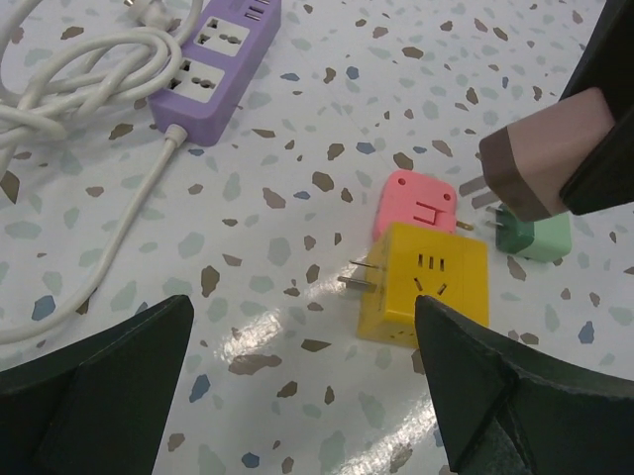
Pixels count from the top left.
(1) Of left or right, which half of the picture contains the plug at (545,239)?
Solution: right
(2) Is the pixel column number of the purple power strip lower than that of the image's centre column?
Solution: yes
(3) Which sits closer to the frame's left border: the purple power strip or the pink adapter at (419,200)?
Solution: the purple power strip
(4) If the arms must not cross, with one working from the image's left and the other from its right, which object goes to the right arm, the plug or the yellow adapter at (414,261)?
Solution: the plug
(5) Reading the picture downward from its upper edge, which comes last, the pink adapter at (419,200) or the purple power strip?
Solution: the pink adapter
